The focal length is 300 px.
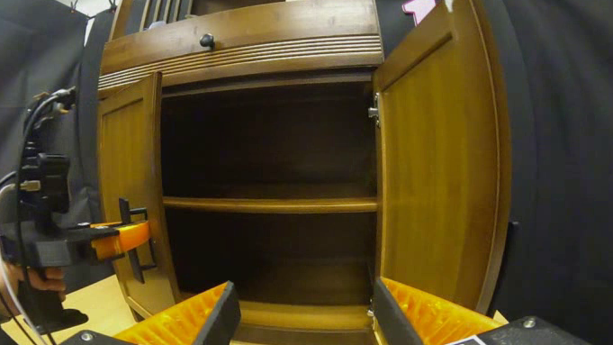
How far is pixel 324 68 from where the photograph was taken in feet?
1.43

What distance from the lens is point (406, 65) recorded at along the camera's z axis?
27.2 cm

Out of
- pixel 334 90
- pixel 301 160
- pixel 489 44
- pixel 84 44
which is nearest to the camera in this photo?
pixel 489 44

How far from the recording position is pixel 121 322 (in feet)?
1.86

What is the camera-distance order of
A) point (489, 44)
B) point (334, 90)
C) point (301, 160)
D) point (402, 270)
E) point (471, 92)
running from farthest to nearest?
point (301, 160) → point (334, 90) → point (402, 270) → point (471, 92) → point (489, 44)

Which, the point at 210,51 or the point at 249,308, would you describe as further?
the point at 249,308

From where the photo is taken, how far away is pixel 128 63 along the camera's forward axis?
487 millimetres

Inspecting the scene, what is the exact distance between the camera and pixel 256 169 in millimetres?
919

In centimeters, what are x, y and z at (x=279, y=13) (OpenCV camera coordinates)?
(-4.6, -32.3, 44.2)

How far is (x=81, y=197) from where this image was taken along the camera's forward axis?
1076 mm

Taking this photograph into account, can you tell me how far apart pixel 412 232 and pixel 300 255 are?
0.68 m

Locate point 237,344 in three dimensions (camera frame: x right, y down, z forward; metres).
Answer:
(-0.158, 0.472, 0.561)

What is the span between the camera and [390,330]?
114mm

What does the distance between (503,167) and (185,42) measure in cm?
55.9

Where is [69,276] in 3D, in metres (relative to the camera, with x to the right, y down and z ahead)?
(-1.035, 0.563, 0.872)

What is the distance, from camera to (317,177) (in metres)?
0.89

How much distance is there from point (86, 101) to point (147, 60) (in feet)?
3.34

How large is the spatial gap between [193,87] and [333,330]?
61.8cm

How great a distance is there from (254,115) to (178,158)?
301 millimetres

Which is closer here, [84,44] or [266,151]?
[266,151]

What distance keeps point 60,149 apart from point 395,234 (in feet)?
4.56

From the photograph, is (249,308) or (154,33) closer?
(154,33)

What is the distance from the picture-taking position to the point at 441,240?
21.5cm
